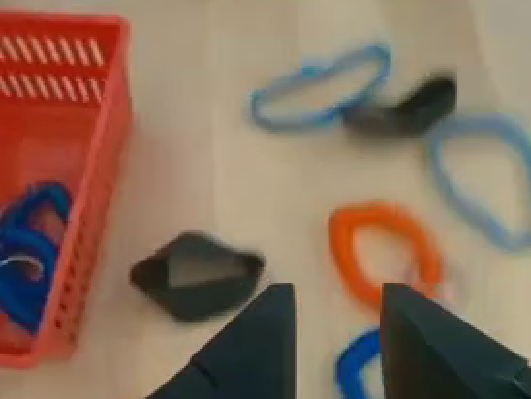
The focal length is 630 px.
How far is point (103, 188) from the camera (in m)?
0.280
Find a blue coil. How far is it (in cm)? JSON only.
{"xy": [20, 245], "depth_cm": 27.2}
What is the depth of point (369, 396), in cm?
25.3
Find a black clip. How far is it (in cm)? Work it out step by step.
Location: (194, 274)
Edge pixels: (178, 321), (209, 237)
Size in pixels = √((209 - 178)² + (321 - 237)²) = 90 px
Physical size ≈ 3.8 cm
Distance = focal length · physical size / size in pixels = 630 · 3.8 / 90 = 26.6 cm
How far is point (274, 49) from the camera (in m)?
0.331
